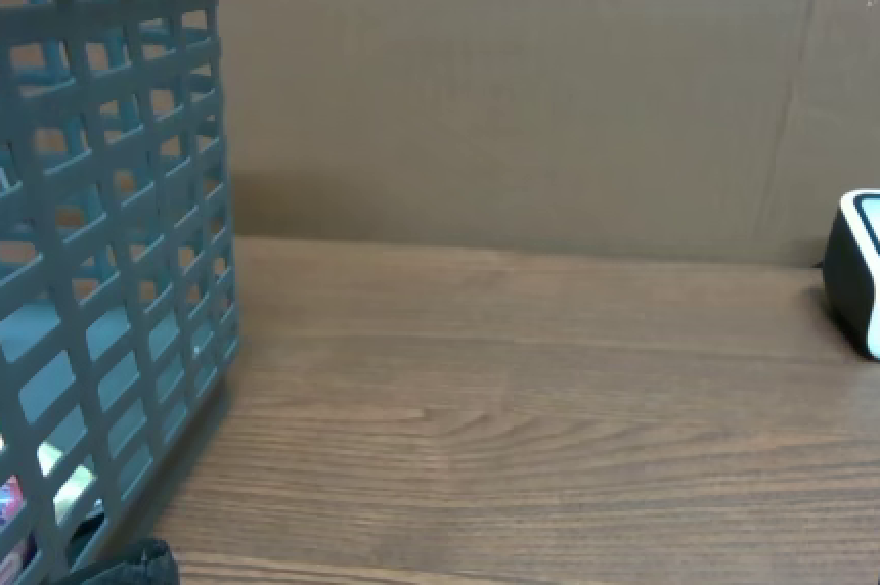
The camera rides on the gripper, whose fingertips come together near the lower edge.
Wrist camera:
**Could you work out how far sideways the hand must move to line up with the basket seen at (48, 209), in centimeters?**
Left 14 cm.

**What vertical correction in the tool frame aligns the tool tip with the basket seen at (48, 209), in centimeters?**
Up 2 cm.

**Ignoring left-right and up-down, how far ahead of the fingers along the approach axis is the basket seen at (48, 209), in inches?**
Around 5 in.

